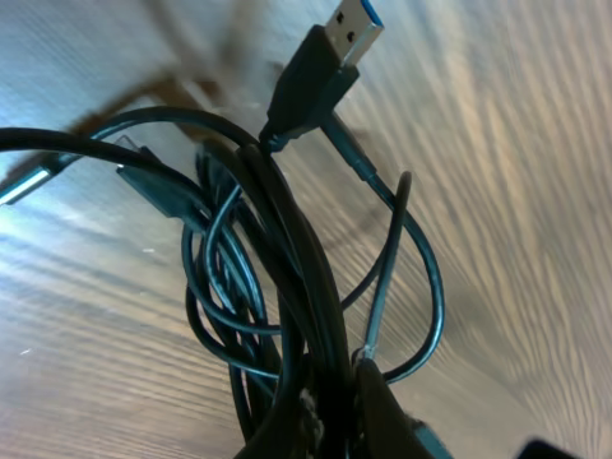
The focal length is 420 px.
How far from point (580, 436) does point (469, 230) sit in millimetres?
518

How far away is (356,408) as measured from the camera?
0.07 meters

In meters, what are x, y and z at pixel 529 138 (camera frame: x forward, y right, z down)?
(0.197, 0.112, -0.046)

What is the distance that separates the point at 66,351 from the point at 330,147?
6.45 inches

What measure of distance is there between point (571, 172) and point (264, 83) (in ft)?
0.58

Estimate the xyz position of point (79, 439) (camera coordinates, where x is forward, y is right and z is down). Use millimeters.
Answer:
(262, -136, 127)

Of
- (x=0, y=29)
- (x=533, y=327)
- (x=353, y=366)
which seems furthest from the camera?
(x=533, y=327)

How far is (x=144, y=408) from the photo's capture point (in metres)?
0.26

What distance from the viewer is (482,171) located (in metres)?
0.20

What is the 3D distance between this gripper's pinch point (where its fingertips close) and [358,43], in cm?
7.8

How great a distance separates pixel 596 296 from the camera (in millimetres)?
311

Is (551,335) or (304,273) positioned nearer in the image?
(304,273)

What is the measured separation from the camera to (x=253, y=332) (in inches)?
5.58

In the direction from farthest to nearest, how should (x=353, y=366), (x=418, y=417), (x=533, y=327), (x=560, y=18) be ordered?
(x=418, y=417), (x=533, y=327), (x=560, y=18), (x=353, y=366)

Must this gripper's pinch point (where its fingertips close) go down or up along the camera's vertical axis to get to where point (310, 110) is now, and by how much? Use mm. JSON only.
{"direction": "up", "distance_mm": 65}

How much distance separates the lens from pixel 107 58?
0.456 feet

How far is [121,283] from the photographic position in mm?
196

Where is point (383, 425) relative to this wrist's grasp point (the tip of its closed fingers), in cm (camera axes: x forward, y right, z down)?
(-3.3, 0.3, -0.4)

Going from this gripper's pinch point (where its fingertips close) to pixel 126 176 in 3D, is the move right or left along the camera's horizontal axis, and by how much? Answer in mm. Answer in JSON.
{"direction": "left", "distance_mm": 71}

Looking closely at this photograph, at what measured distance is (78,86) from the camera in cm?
14.2

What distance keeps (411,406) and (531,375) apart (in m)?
0.13

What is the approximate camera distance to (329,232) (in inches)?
8.09

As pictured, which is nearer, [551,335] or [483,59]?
[483,59]

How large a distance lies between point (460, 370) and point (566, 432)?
321 millimetres

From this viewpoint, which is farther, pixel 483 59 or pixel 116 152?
pixel 483 59

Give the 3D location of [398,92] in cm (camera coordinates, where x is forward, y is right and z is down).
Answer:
(16.7, 3.8, -5.6)

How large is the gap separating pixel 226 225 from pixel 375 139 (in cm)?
8.1
